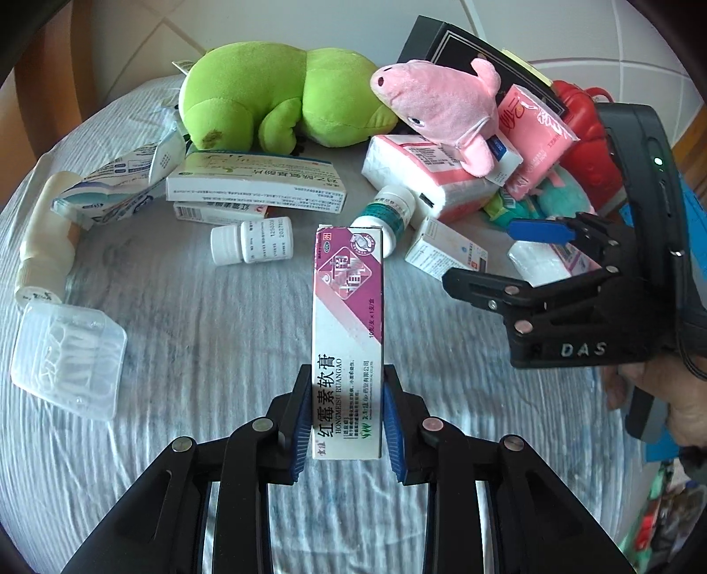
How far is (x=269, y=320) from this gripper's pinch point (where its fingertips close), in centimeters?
6.0

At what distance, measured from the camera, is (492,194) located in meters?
0.244

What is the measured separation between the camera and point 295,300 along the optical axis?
0.556 ft

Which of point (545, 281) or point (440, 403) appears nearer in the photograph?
point (440, 403)

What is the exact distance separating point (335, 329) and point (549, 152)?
0.283m

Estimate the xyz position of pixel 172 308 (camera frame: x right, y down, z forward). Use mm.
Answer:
(-109, 4, 143)

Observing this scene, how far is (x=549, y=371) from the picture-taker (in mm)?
209

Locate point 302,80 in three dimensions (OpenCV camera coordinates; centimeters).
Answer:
(-3.9, -18.6, 17.0)

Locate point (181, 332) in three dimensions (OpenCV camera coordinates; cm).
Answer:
(-9.9, 1.8, 13.9)

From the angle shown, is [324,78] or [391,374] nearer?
[391,374]

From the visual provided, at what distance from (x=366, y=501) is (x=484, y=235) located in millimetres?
263

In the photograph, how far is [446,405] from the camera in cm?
16.6

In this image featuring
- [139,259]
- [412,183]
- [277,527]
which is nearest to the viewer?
[277,527]

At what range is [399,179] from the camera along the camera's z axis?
0.688 feet

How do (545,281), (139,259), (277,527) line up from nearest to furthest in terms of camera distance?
1. (277,527)
2. (139,259)
3. (545,281)

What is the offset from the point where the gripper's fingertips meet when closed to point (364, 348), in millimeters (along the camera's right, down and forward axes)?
(6, -17, -25)

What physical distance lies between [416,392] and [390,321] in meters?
0.051

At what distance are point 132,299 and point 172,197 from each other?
71mm

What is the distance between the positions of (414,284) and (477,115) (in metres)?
0.149

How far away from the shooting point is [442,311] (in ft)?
0.651

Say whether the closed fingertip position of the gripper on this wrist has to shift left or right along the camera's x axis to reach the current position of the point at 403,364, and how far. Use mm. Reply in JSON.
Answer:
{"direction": "right", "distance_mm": 35}

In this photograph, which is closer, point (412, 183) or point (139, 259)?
point (139, 259)

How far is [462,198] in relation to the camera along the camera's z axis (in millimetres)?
204

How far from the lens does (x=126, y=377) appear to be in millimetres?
116

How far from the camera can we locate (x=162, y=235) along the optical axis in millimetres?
161

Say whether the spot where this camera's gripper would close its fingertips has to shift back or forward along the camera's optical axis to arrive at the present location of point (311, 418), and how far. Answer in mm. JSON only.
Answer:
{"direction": "back", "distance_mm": 28}

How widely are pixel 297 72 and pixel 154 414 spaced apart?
0.881ft
